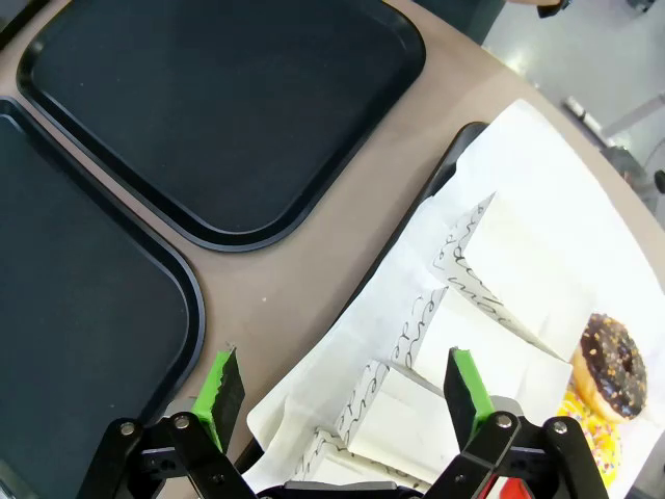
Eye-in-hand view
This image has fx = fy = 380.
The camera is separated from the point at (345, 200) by 0.262 m.
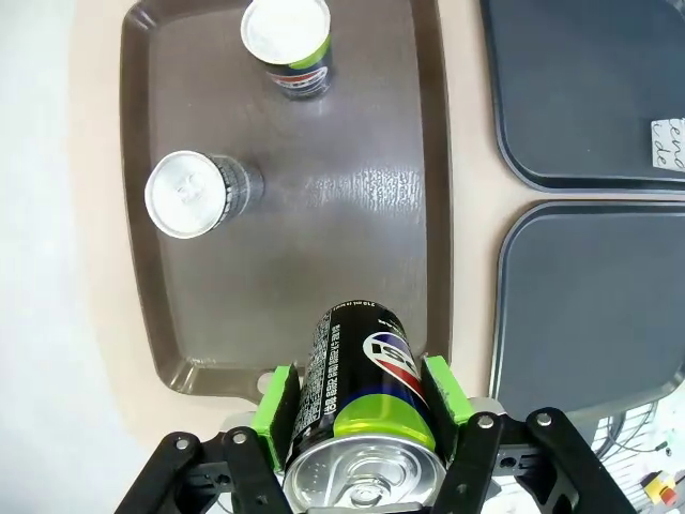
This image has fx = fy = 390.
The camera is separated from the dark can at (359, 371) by 0.125 m.
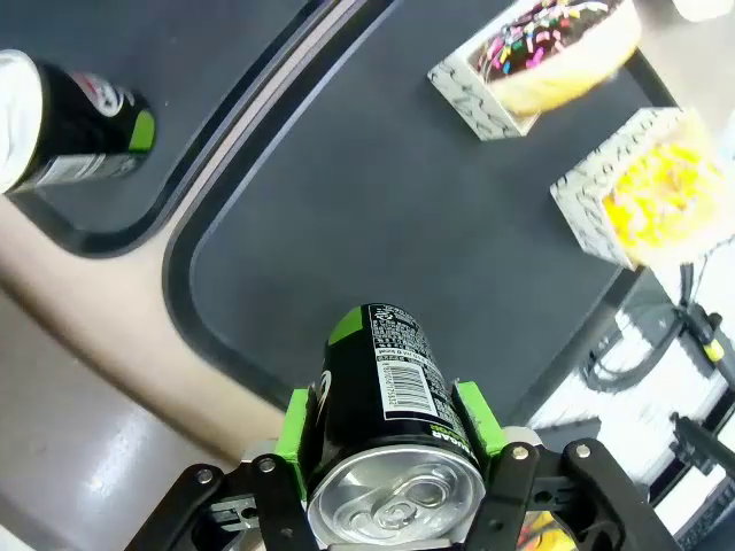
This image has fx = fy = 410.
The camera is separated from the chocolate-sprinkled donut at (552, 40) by 0.142 m.
